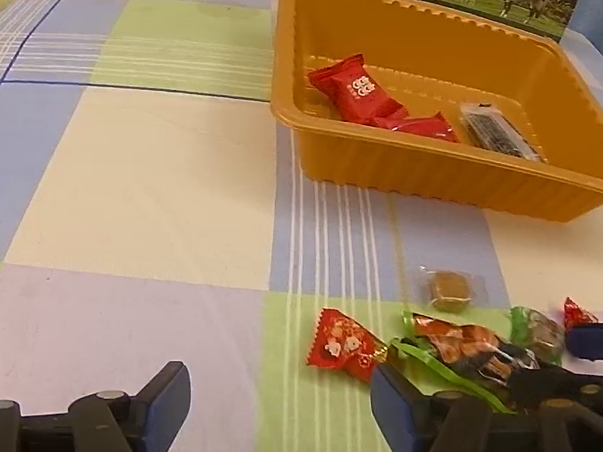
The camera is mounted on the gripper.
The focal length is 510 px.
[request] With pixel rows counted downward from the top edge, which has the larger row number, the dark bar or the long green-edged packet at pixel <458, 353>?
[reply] the long green-edged packet
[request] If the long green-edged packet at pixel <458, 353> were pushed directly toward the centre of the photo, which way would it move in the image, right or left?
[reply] left
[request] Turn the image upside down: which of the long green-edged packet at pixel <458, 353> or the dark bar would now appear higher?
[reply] the long green-edged packet
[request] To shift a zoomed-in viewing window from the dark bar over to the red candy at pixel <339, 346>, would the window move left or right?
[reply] left
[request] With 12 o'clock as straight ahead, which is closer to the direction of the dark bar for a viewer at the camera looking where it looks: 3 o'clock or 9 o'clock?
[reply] 3 o'clock
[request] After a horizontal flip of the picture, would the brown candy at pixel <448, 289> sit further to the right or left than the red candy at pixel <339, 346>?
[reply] left
